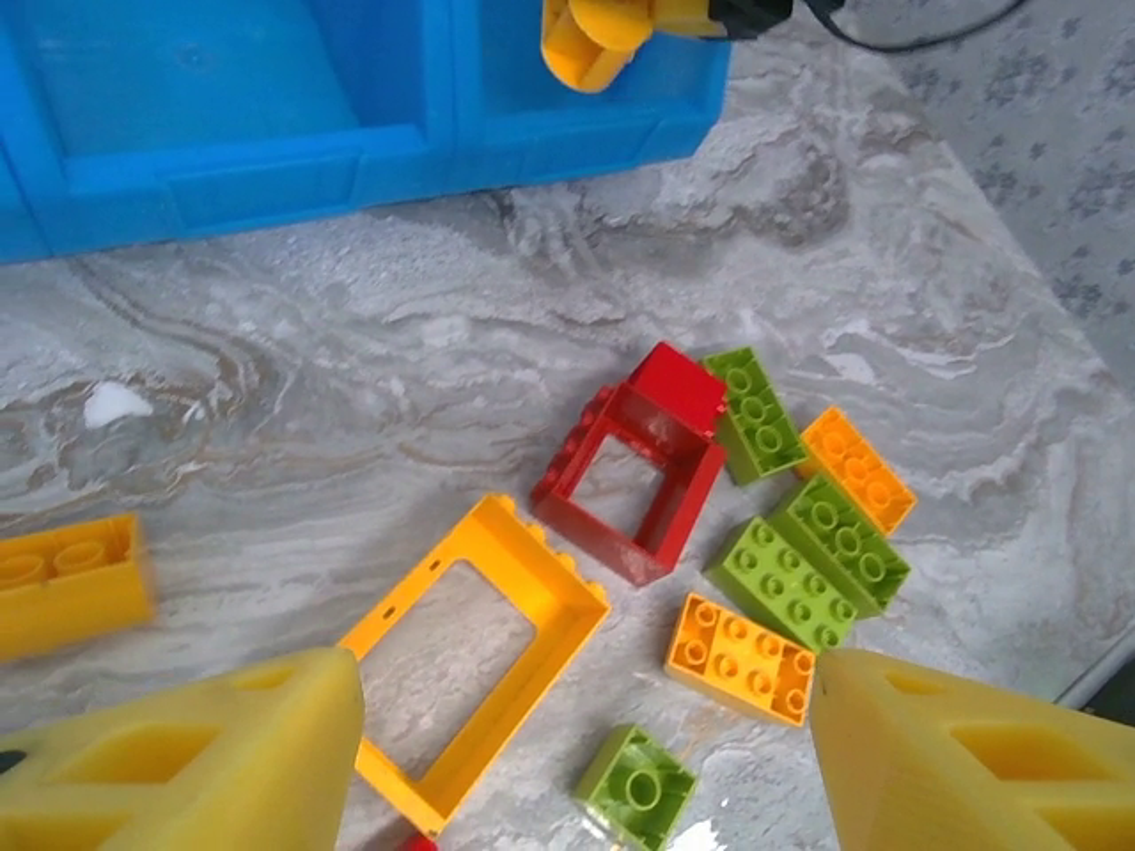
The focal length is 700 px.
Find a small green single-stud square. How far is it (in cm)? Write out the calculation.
Position in the image: (635, 789)
Edges: (593, 759), (678, 816)
Span in the image = √((678 - 593)² + (816 - 759)²) = 102 px
Actual span ≈ 3.5 cm
Depth = focal length × actual span / span in the image = 700 × 3.5 / 102 = 24.0 cm
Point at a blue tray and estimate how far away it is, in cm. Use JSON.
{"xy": [160, 119], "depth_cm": 30.6}
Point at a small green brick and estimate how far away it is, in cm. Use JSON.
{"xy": [818, 518], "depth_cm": 33.1}
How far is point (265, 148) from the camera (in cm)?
25.8
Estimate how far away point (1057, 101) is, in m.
0.54
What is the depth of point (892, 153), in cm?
50.5
